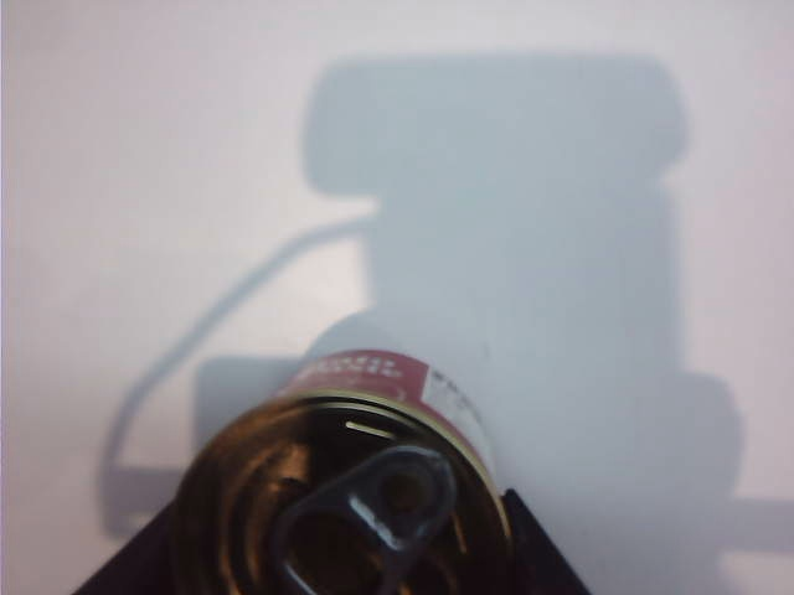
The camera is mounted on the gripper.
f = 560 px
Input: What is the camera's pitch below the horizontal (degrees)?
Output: 81 degrees.
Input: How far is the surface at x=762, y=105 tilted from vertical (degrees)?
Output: 90 degrees.
